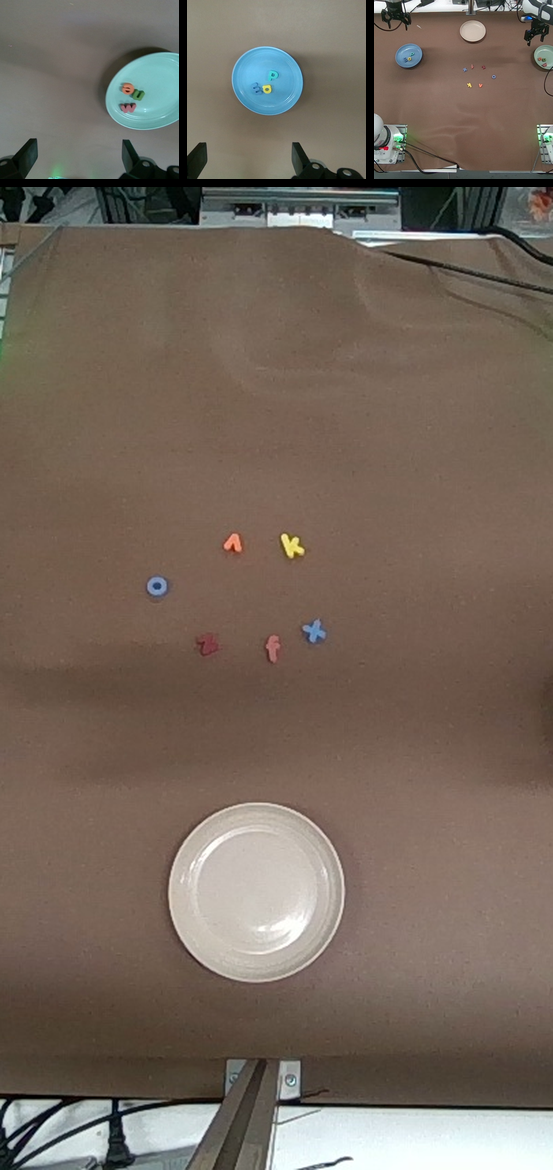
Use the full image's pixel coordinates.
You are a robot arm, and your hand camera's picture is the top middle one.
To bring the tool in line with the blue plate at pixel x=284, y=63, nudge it right.
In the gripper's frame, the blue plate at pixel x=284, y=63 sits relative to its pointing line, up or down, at 4.6 inches up.
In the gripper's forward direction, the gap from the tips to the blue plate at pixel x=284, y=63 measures 9.1 inches.
